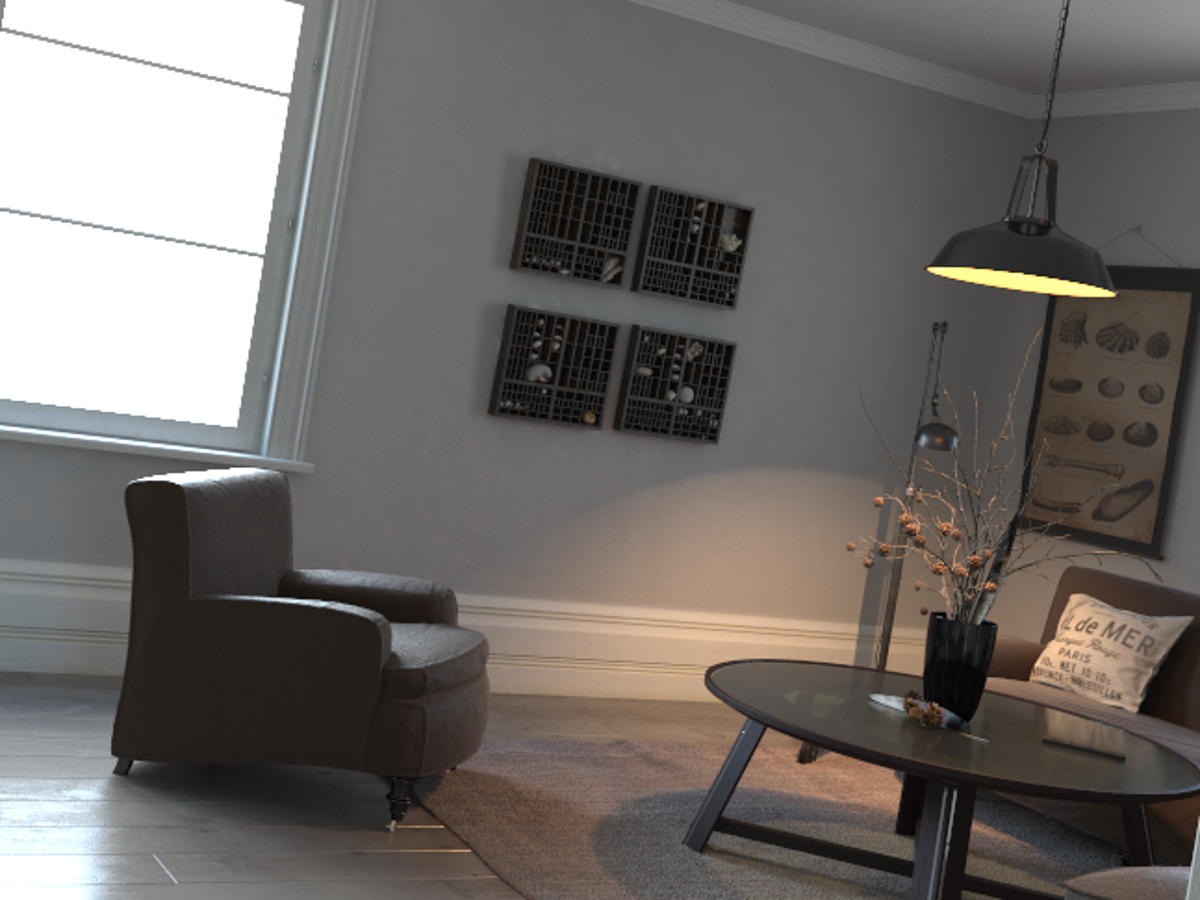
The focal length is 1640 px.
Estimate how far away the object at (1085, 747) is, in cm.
425.2
